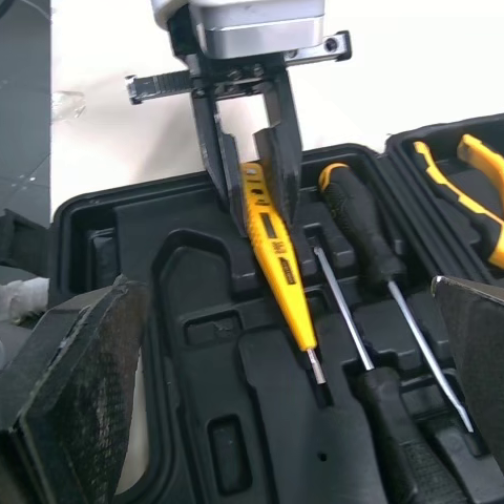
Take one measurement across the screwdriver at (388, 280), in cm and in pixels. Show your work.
True span ~ 14.0 cm
Endpoints: (331, 165), (450, 402)
Apparent span = sqrt((450 - 331)**2 + (402 - 165)**2) = 265 px
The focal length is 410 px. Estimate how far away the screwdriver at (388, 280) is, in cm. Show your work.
Distance from the camera = focal length * true span / apparent span = 410 * 14.0 / 265 = 21.7 cm
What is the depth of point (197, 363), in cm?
18.9
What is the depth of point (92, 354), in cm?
6.5
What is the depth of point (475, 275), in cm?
19.5
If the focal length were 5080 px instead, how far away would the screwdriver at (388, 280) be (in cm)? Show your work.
Distance from the camera = focal length * true span / apparent span = 5080 * 14.0 / 265 = 268.4 cm
